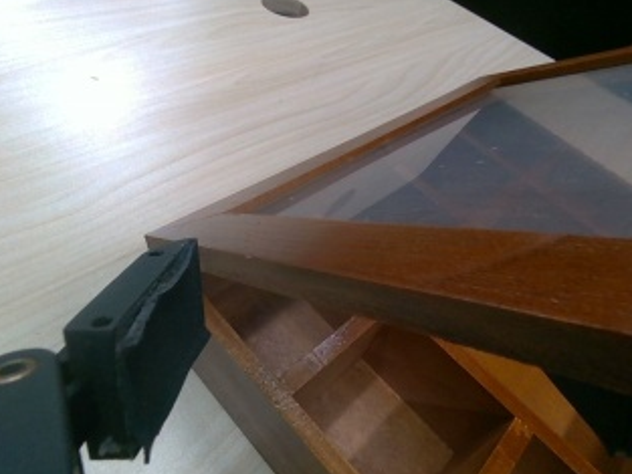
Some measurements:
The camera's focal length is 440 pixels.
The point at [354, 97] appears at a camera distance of 365 millimetres.
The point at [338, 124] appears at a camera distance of 336 millimetres.
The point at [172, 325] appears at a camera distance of 80 millimetres.
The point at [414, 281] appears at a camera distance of 80 millimetres.
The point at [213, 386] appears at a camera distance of 179 millimetres.
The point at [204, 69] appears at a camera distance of 343 millimetres.
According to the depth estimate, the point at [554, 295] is 66 millimetres from the camera.
